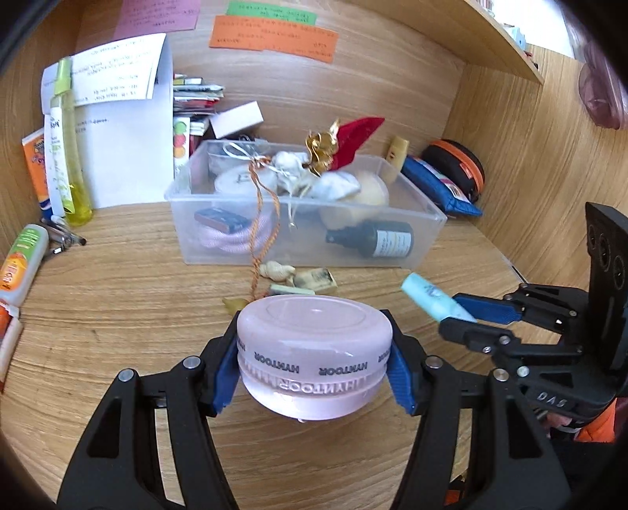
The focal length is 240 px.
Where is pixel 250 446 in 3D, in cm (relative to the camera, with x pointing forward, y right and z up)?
(10.5, -3.7, -11.3)

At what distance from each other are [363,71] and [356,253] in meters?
0.35

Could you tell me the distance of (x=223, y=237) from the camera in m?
0.19

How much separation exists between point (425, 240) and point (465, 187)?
25.4 centimetres

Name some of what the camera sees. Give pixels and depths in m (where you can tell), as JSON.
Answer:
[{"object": "pale blue tube", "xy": [427, 299], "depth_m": 0.157}, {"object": "round pink jar", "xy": [314, 348], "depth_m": 0.070}, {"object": "blue pouch", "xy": [439, 184], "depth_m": 0.380}, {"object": "shell", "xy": [277, 270], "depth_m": 0.205}, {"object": "black-orange case", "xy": [459, 164], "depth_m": 0.383}, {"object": "yellow bottle", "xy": [66, 145]}]

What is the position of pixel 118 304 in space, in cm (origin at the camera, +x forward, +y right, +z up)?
(14.9, -16.3, -4.2)

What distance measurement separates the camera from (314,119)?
389 mm

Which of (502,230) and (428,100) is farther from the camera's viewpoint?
(428,100)

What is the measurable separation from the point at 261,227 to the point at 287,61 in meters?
0.32

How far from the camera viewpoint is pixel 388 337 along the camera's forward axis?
0.288 feet

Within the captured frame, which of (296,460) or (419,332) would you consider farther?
(419,332)

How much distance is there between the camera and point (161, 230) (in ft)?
0.75

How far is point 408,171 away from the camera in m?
0.45

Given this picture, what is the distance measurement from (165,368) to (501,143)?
0.59 metres

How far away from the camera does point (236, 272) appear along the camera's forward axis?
211 mm

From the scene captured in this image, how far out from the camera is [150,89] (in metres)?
0.14

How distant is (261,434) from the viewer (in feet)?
0.37

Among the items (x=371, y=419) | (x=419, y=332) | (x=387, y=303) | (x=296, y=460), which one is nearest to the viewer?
(x=296, y=460)
